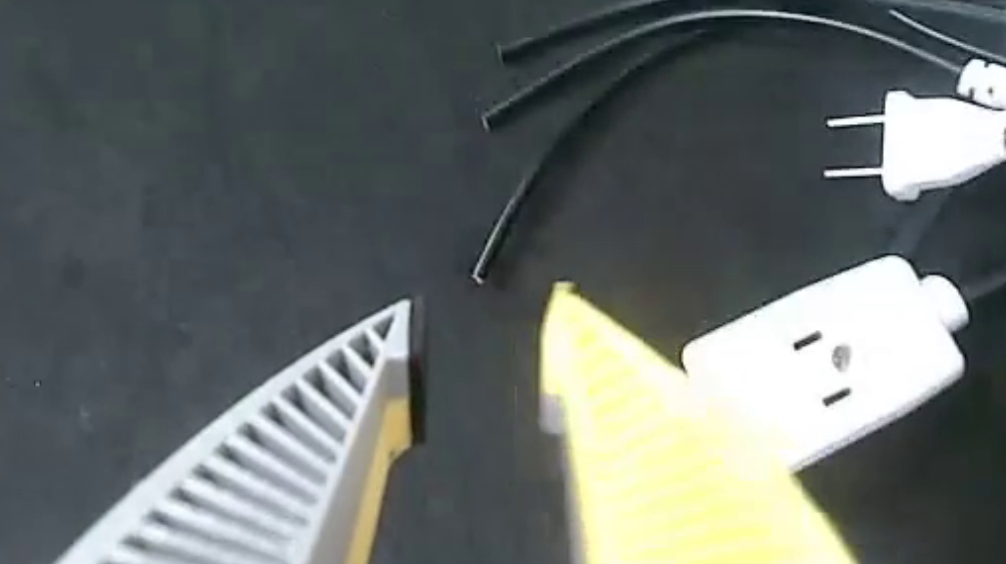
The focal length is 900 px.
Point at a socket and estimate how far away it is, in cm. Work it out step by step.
Pixel: (824, 351)
Opposite edges: (749, 403), (961, 297)
Apparent size = √((961 − 749)² + (403 − 297)²) = 237 px
Physical size ≈ 4.6 cm
Distance = focal length × physical size ÷ apparent size = 900 × 4.6 ÷ 237 = 17.5 cm
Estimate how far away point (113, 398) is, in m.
0.235
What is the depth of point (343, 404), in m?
0.103
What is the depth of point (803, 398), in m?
0.171
